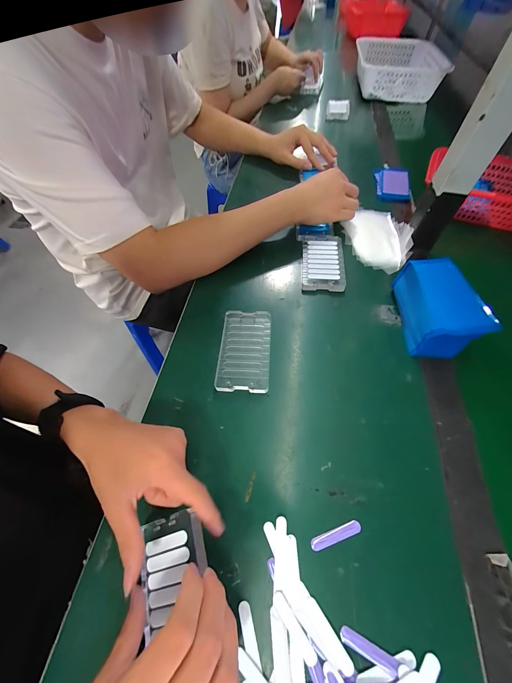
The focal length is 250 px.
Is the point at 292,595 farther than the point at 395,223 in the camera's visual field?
No

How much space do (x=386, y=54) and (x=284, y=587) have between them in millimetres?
1535

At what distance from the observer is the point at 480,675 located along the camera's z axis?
19.5cm

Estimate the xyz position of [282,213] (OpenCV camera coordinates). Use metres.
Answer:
(0.044, -0.213, 0.418)

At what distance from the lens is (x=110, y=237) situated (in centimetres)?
37.1

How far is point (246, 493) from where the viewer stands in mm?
268

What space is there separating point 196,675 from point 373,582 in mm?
162

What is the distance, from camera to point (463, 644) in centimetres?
20.3

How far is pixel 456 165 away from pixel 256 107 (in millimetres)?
852

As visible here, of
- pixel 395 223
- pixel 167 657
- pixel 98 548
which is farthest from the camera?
pixel 395 223

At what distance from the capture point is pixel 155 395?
328 millimetres

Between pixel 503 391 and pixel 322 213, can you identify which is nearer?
pixel 322 213

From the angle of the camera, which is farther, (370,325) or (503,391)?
(503,391)

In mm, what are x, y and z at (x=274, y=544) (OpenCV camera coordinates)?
(18, 196, 243)

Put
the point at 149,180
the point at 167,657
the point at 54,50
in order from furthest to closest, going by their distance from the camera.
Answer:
1. the point at 149,180
2. the point at 54,50
3. the point at 167,657

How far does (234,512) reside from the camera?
259 millimetres

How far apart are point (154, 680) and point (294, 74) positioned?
1.255 meters

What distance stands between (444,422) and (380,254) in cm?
29.2

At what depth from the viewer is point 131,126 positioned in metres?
0.530

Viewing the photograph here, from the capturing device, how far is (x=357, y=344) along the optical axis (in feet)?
1.155

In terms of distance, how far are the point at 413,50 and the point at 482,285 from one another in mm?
1033

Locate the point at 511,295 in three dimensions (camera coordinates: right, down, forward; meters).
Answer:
(0.507, -0.092, 0.499)

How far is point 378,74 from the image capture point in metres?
0.774
